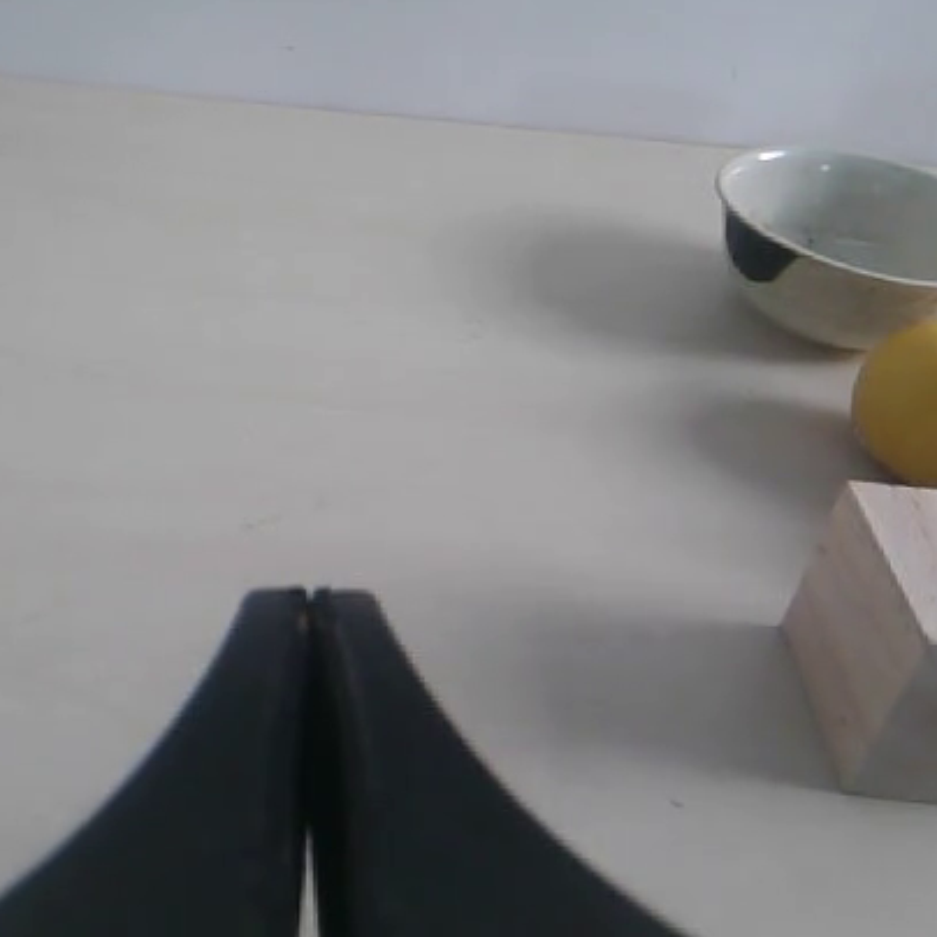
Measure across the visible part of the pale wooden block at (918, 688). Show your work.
Physical size ≈ 8.1 cm
Opposite edges: (918, 490), (918, 801)
Size in pixels = 801 - 490 = 311 px
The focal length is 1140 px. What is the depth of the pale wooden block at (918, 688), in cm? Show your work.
Depth = focal length * physical size / size in pixels = 1140 * 8.1 / 311 = 29.7 cm
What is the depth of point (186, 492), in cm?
39.2
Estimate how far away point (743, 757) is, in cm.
31.4
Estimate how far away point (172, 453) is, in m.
0.409
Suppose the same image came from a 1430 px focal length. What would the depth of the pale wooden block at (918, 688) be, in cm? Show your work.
Depth = focal length * physical size / size in pixels = 1430 * 8.1 / 311 = 37.2 cm
